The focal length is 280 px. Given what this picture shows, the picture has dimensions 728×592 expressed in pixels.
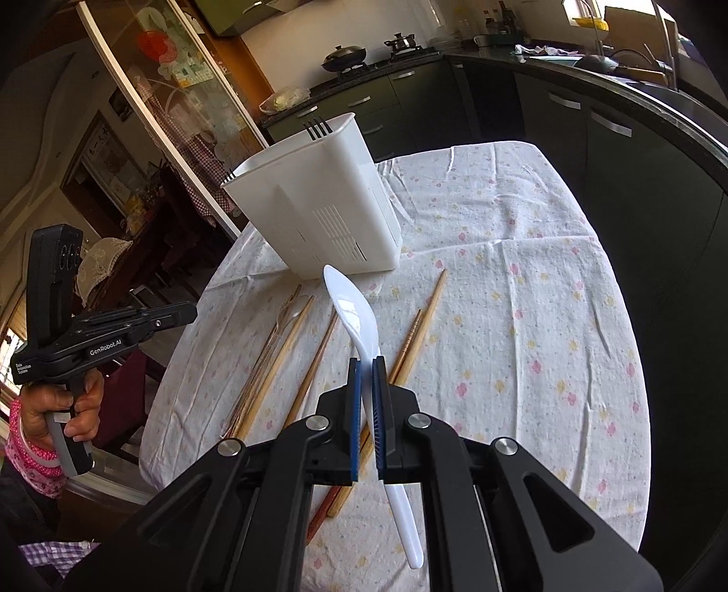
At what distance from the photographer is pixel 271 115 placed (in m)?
1.531

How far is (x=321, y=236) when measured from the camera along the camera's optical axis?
0.271 m

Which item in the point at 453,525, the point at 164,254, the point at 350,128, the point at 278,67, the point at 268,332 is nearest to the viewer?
the point at 453,525

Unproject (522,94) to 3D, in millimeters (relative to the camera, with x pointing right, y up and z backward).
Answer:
(527, 677, -622)

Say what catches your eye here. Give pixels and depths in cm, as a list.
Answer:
- white plastic spoon (353, 314): 12.9 cm

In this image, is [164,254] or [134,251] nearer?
[134,251]

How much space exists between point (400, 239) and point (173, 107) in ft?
4.385

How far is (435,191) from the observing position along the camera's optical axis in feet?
1.162

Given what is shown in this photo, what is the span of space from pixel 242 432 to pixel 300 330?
0.124m

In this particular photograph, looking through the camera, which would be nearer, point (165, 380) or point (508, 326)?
point (508, 326)

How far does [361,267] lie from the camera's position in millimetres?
300

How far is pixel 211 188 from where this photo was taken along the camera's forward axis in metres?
1.193

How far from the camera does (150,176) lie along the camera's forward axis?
1.918 metres

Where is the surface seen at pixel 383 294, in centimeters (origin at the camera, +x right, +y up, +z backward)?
(2.1, 0.6, -27.3)

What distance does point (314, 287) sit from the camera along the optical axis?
1.074 ft

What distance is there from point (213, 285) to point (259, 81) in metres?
2.075

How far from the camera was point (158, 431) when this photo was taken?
28.9 cm

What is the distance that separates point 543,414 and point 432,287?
0.151 m
